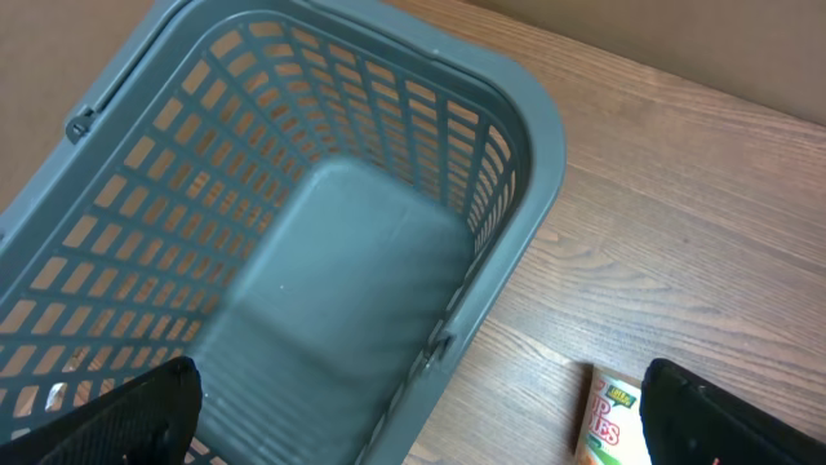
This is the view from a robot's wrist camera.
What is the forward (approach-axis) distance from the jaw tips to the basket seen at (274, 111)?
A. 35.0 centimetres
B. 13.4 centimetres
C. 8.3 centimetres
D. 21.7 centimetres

A

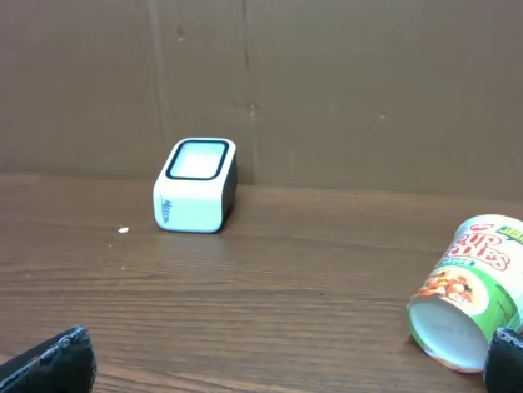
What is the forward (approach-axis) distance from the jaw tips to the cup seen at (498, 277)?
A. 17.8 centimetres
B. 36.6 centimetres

A

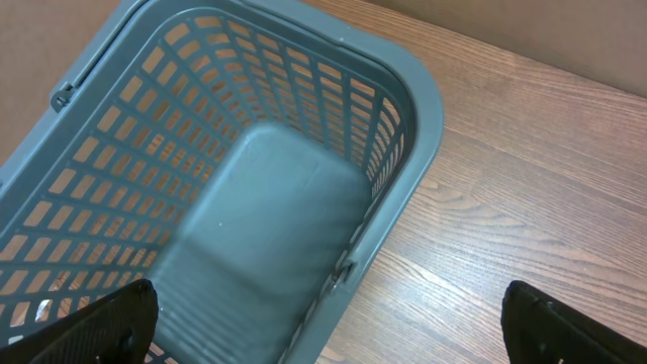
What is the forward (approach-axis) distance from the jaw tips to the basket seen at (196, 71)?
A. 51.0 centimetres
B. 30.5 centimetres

B

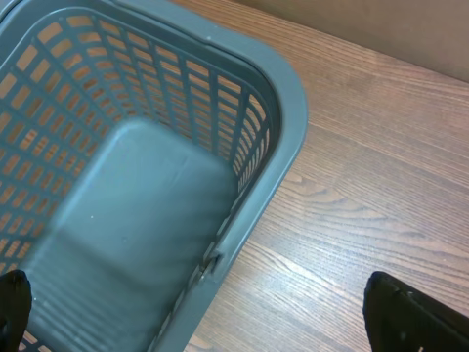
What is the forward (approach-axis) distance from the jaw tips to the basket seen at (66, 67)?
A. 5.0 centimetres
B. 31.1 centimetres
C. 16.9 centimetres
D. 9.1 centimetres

B

